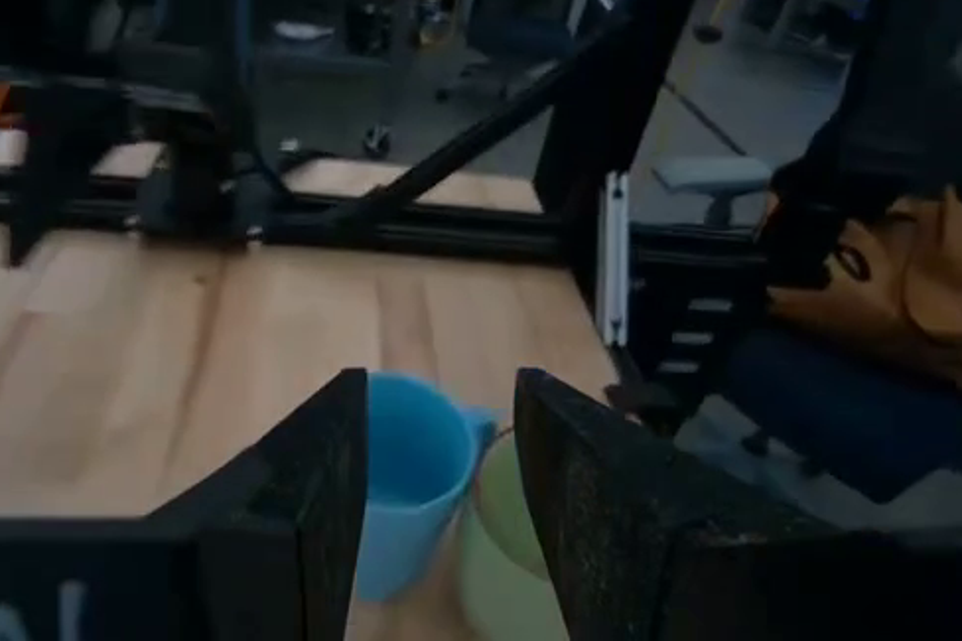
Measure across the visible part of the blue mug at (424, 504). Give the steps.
Real span: about 10.0 cm
Edge pixels: (420, 574), (433, 387)
Apparent span = sqrt((433 - 420)^2 + (574 - 387)^2) = 187 px
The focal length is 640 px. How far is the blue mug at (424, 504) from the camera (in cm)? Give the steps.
Depth = focal length * real span / apparent span = 640 * 10.0 / 187 = 34.2 cm
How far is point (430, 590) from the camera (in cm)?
35.9
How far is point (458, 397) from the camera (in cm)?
48.4
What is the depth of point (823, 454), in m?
1.01
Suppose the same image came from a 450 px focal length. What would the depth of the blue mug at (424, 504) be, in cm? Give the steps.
Depth = focal length * real span / apparent span = 450 * 10.0 / 187 = 24.1 cm
